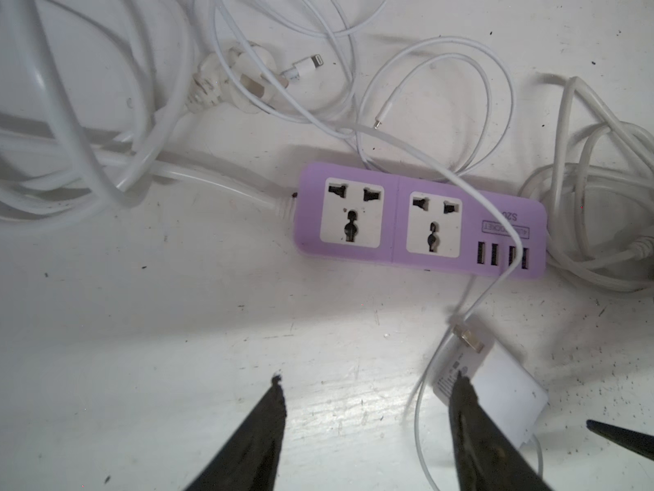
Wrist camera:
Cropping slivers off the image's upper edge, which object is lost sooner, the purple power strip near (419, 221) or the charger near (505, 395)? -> the purple power strip
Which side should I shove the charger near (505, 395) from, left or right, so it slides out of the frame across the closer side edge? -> left
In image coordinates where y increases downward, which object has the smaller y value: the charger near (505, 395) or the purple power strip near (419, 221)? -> the purple power strip
